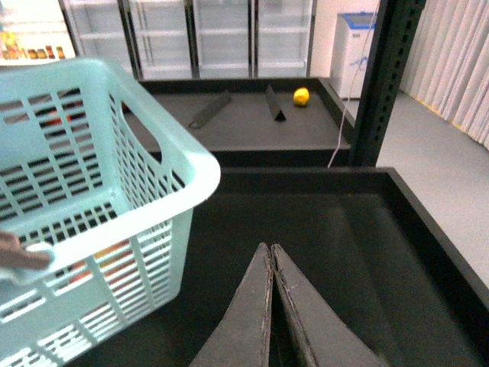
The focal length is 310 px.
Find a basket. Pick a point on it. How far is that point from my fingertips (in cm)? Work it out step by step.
Where the fingertips would meet: at (268, 255), depth ≈ 10.0 cm
Basket: at (85, 193), depth ≈ 43.4 cm
Forward = object depth − fingertip depth = 43.4 − 10.0 = 33.4 cm
Right of the fingertips ≈ -23.6 cm
Down from the fingertips ≈ -1.4 cm
Straight-line distance = √(forward² + right² + down²) = √(33.4² + (-23.6)² + (-1.4)²) = 40.9 cm
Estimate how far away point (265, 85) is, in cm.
144.5
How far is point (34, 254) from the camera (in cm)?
14.6
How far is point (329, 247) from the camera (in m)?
0.65
